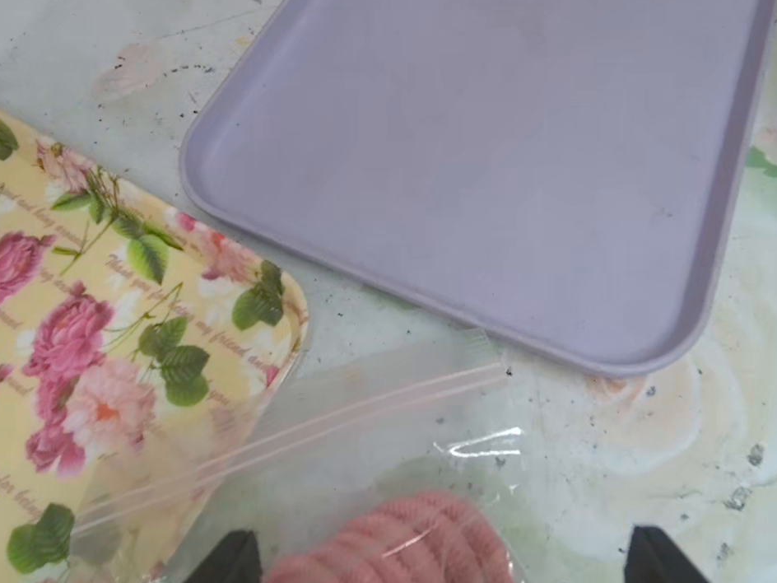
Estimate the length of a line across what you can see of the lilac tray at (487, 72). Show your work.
Physical size ≈ 22.7 cm
Opposite edges: (278, 8), (752, 123)
Size in the image = √((752 - 278)² + (123 - 8)²) = 488 px
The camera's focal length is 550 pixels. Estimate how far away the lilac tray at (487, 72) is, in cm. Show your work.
Distance = focal length · physical size / size in the image = 550 · 22.7 / 488 = 25.6 cm
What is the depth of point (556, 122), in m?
0.244
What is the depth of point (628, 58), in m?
0.257
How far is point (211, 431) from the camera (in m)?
0.195
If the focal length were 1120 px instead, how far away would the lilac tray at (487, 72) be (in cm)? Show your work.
Distance = focal length · physical size / size in the image = 1120 · 22.7 / 488 = 52.1 cm
